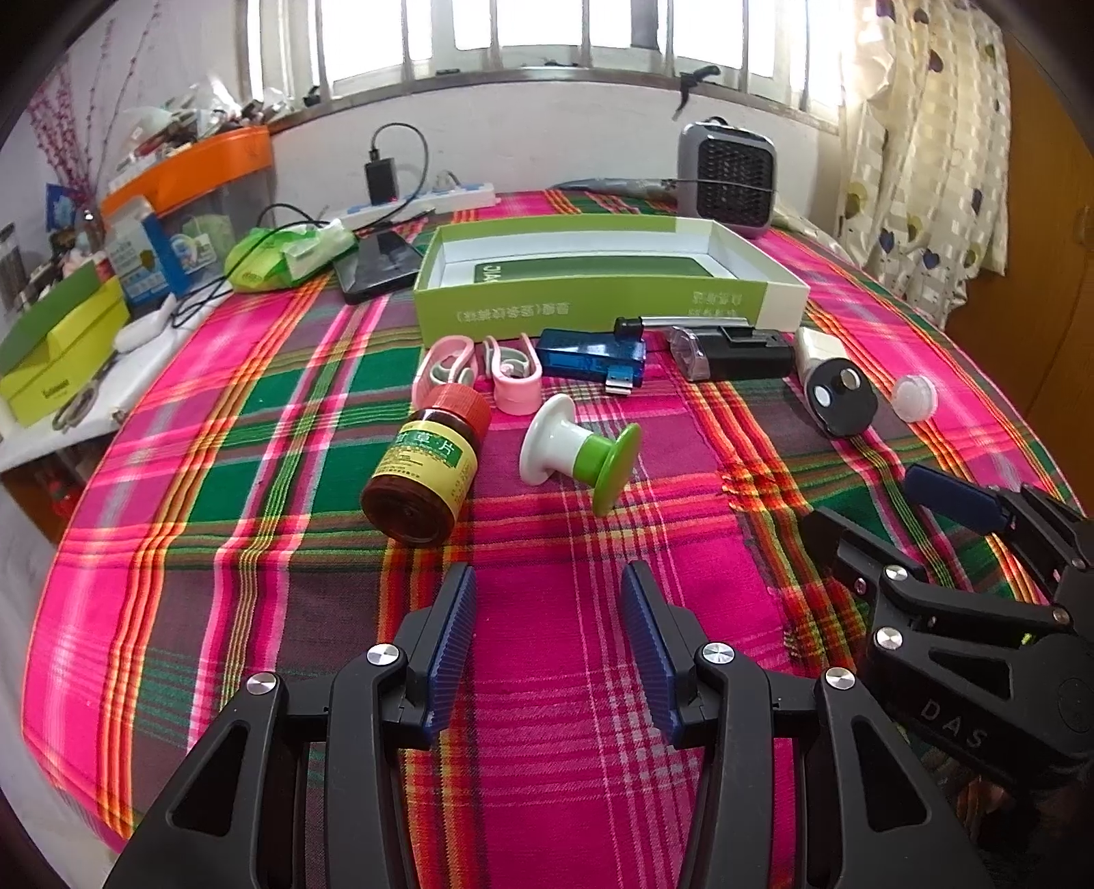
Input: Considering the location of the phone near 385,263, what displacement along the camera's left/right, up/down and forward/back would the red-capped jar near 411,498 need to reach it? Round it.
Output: 10 cm to the left, 18 cm up and 19 cm forward
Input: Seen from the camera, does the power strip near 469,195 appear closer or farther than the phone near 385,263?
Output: Farther
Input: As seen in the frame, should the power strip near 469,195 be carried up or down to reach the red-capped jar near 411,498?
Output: Down
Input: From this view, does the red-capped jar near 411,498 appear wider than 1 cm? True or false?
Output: True
